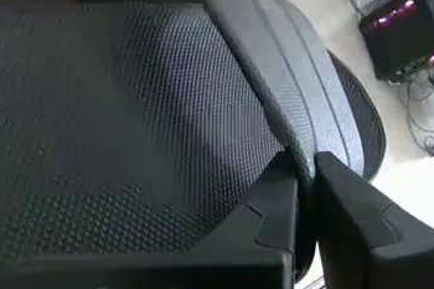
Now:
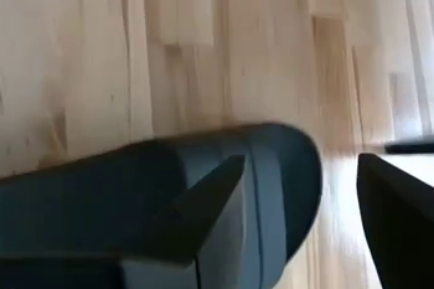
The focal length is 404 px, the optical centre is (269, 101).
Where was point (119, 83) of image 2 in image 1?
out of view
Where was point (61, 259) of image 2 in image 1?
on the gripper
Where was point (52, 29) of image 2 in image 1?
out of view
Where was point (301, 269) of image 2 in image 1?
out of view
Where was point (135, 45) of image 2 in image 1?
out of view
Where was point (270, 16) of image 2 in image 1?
out of view
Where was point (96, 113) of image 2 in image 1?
out of view
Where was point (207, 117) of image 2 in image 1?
out of view
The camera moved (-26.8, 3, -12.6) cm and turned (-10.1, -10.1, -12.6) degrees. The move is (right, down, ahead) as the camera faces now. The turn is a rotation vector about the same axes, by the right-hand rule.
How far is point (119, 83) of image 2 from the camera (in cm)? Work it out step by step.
Same point in image 1: out of view, so can't triangulate
Estimated depth ~ 21.5 cm
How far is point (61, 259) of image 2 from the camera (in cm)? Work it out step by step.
Same point in image 1: it moves with the camera, so can't triangulate
Estimated depth ~ 3.5 cm
